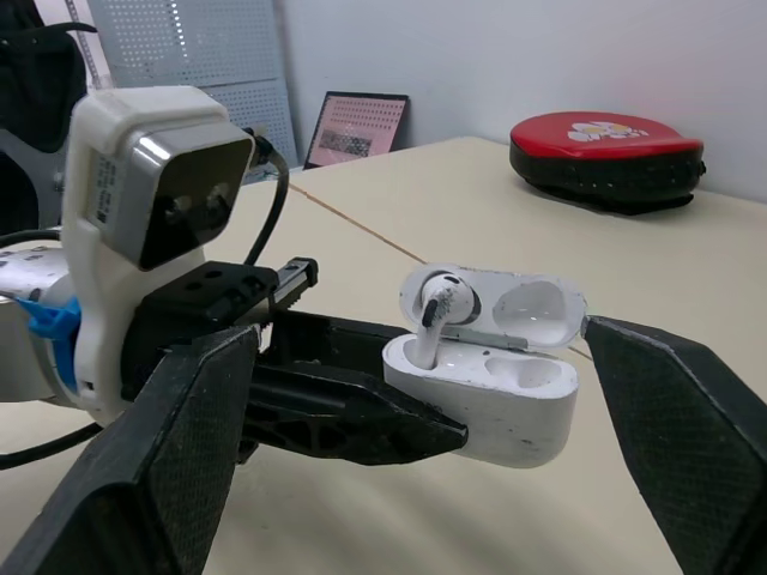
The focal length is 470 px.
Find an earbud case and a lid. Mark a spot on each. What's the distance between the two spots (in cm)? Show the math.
Earbud case: at (496, 380), depth ≈ 11.0 cm
Lid: at (529, 312), depth ≈ 12.1 cm
Difference in the image plane ≈ 1.9 cm
Depth difference = 12.1 - 11.0 = 1.1 cm
Straight-line distance = √(difference in the image plane² + depth difference²) = √(1.9² + 1.1²) = 2.2 cm
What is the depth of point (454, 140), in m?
0.841
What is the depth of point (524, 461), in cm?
11.3
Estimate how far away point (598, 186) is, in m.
0.505
